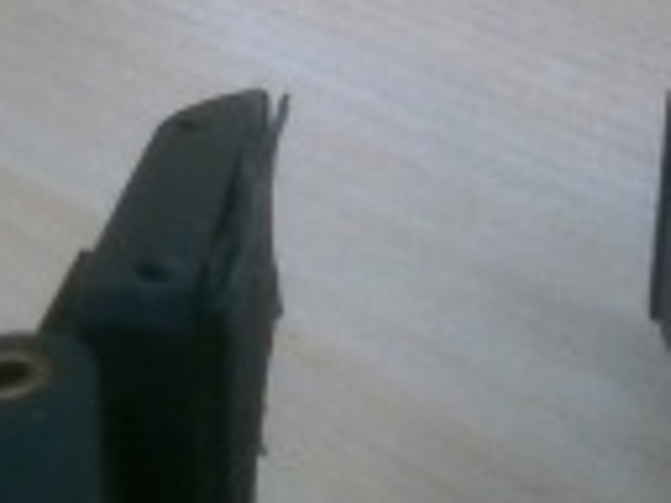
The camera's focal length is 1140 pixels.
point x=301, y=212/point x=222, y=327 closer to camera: point x=222, y=327
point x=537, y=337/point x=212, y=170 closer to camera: point x=212, y=170
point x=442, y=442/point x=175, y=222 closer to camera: point x=175, y=222
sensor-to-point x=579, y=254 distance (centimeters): 14.3
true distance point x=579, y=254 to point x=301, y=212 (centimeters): 3.7
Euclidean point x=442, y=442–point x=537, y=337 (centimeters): 1.7
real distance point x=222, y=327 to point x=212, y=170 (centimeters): 1.8
